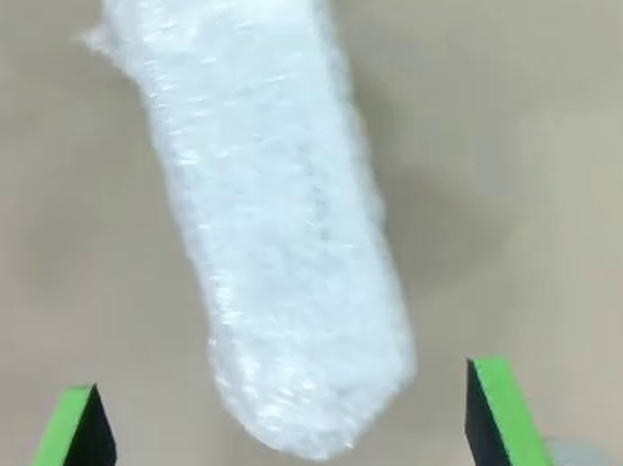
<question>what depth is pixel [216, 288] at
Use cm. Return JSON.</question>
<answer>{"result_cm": 18.8}</answer>
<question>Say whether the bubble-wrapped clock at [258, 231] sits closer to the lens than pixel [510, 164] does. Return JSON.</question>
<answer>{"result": true}</answer>
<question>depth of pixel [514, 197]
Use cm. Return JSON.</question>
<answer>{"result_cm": 26.0}</answer>
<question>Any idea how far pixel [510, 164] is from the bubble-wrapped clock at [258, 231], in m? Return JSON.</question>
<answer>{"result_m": 0.124}</answer>
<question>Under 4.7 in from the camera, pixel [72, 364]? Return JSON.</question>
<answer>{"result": false}</answer>
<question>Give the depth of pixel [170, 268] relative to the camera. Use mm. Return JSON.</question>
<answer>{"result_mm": 267}</answer>
